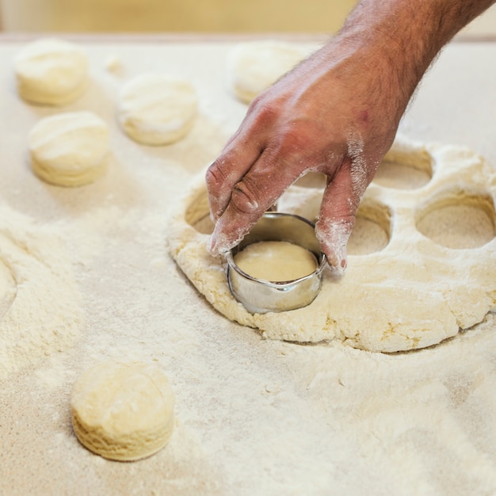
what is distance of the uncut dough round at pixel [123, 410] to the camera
Roughly 526 mm.
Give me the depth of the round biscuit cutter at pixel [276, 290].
Roughly 581 mm.
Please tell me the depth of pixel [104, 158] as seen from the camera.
Roughly 725 mm.
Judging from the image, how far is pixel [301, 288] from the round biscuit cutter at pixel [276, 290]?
Roughly 16 mm.
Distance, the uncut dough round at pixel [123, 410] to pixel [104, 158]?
Roughly 261 mm.
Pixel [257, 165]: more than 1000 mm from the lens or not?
No.
